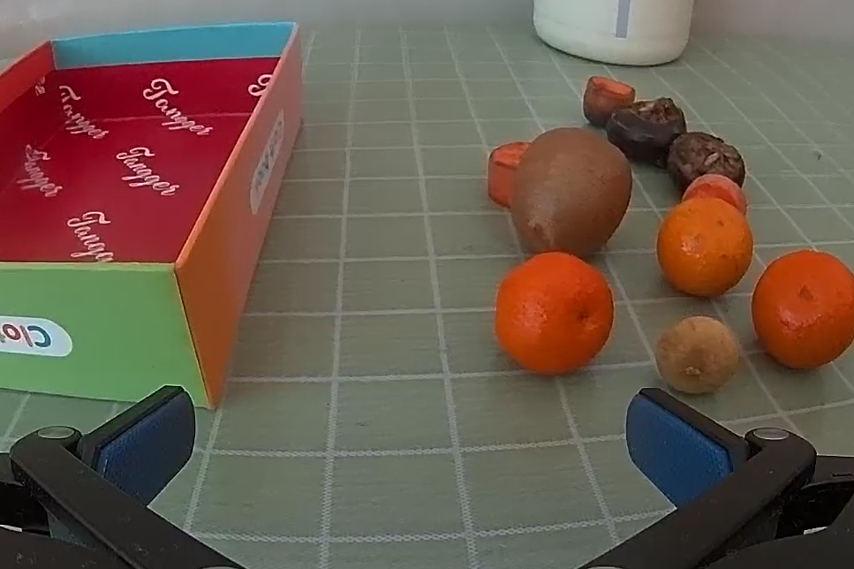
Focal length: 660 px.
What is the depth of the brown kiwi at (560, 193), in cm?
26.3
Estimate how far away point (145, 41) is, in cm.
35.8
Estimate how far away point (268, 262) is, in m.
0.264
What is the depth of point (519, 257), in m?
0.267
